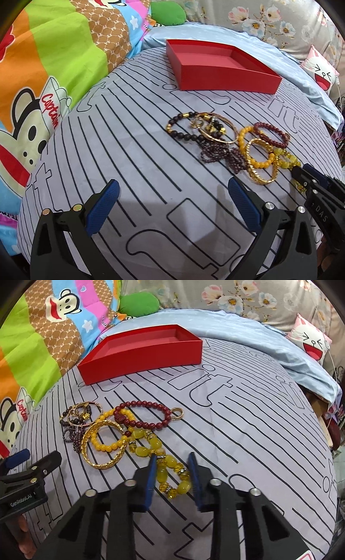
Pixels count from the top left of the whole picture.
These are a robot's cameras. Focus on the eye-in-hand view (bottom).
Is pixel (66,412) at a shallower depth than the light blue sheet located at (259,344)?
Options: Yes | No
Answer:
Yes
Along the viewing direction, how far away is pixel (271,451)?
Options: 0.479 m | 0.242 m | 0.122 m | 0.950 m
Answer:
0.122 m
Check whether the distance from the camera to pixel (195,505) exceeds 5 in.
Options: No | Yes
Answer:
No
